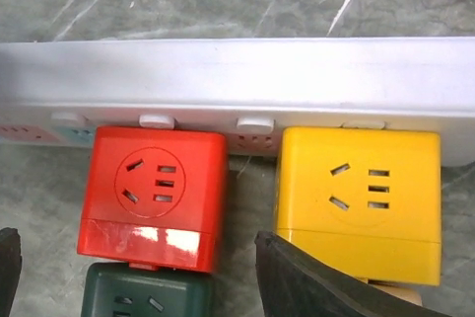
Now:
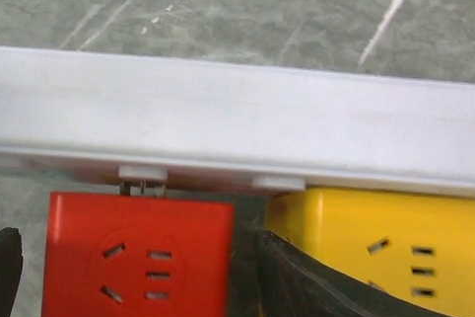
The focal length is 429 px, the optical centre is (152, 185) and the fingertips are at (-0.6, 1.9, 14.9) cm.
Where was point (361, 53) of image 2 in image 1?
[330, 22]
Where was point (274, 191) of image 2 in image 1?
[256, 137]
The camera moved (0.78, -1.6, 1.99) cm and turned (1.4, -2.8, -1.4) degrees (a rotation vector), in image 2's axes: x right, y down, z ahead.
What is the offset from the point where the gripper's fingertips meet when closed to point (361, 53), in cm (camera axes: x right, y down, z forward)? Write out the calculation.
In image 1: (330, 22)
Lens distortion: small
With the camera's turn undone = (330, 22) rotated by (-1.4, 2.8, 1.4) degrees = (357, 35)
Parallax in y = 35 - 53 = -18 px
Pixels from centre = 35 - 185 = -150 px
Depth = (focal length × move down - pixels from centre × move ahead) / parallax = (429 × (-1.6) - (-150) × 1.99) / (-18) = (-686.4 - (-298.5)) / (-18) = -387.9 / (-18) = 21.5 cm
Right of the camera = (x - centre x) × depth / focal length = (361 - 152) × 21.5 / 429 = 10.5 cm
Down from the camera = (y - centre y) × depth / focal length = (53 - 185) × 21.5 / 429 = -6.6 cm
Offset = (right, down, depth) - fingertips = (10.5, -6.6, 21.5) - (-0.6, 1.9, 14.9) = (11.1, -8.5, 6.6) cm
Would closing now pinch that exact spot? no
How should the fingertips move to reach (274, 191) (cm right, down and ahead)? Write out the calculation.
In image 1: (256, 137)
Lens distortion: small
With the camera's turn undone = (256, 137) rotated by (-1.4, 2.8, 1.4) degrees = (279, 150)
Parallax in y = 150 - 191 = -41 px
Pixels from centre = 150 - 185 = -35 px
Depth = (focal length × move down - pixels from centre × move ahead) / parallax = (429 × (-1.6) - (-35) × 1.99) / (-41) = (-686.4 - (-69.65)) / (-41) = -616.75 / (-41) = 15.0 cm
Right of the camera = (x - centre x) × depth / focal length = (274 - 152) × 15.0 / 429 = 4.3 cm
Down from the camera = (y - centre y) × depth / focal length = (191 - 185) × 15.0 / 429 = 0.2 cm
Offset = (right, down, depth) - fingertips = (4.3, 0.2, 15.0) - (-0.6, 1.9, 14.9) = (4.9, -1.7, 0.1) cm
Would closing now pinch that exact spot? maybe
